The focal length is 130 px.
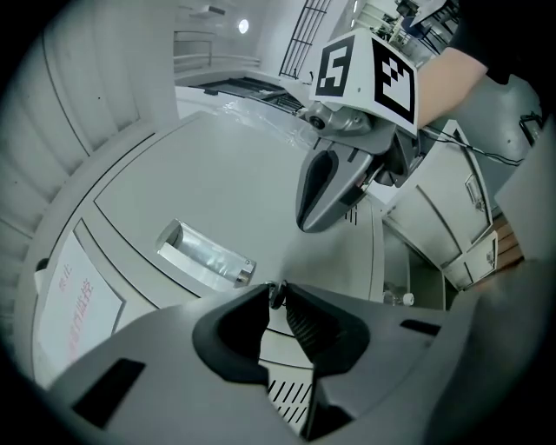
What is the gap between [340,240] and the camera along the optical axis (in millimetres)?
177

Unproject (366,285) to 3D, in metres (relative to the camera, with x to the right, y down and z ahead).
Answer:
(0.126, 0.092, 0.155)

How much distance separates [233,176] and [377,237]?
25.8 cm

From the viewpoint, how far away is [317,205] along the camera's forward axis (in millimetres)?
132

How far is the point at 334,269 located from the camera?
0.153 m

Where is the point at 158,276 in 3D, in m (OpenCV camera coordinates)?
(-0.115, 0.055, 0.097)

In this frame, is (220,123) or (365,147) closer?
(365,147)

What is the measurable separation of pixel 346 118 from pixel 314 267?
0.154 meters

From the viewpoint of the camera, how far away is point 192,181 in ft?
0.501

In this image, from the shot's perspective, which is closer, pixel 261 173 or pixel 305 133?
pixel 261 173

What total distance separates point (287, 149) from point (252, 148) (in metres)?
0.069

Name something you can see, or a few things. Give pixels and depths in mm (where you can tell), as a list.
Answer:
- small key (275, 295)
- recessed handle (203, 258): 119 mm

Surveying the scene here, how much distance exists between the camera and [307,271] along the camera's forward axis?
5.67 inches

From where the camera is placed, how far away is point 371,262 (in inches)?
6.83

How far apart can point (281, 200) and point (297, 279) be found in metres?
0.102

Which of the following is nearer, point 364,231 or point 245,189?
point 245,189

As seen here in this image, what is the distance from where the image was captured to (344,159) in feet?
0.345

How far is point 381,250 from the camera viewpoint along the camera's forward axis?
190 mm
